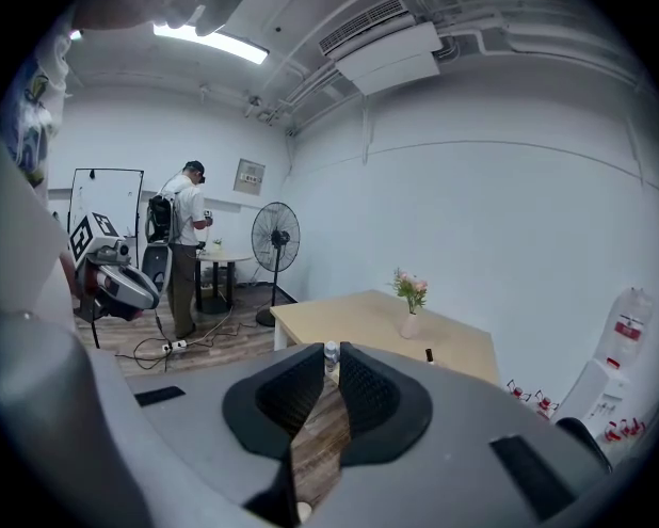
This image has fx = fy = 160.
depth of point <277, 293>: 2.83 meters
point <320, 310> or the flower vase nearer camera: the flower vase
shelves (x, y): not in this picture
